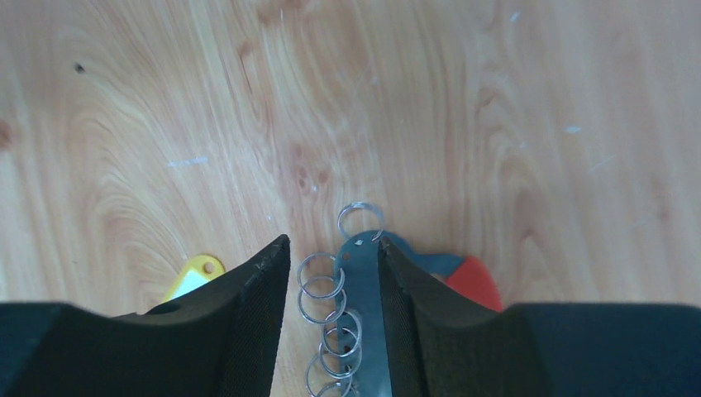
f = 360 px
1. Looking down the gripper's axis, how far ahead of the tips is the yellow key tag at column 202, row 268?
About 0.01 m, forward only.
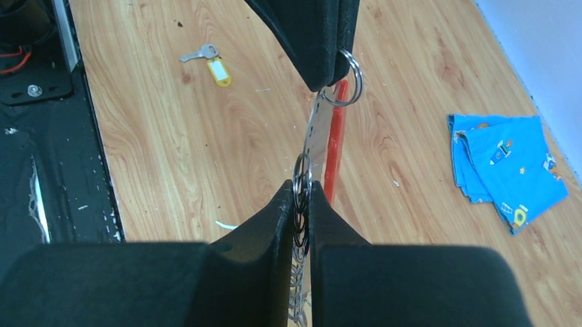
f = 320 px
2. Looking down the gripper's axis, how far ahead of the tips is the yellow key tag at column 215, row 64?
About 0.30 m, forward only.
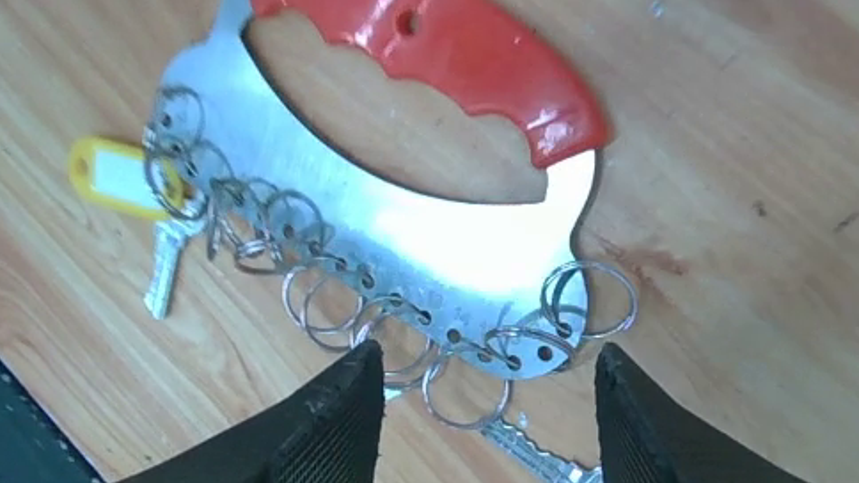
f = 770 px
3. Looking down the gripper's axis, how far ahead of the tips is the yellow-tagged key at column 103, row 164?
About 0.10 m, forward only.
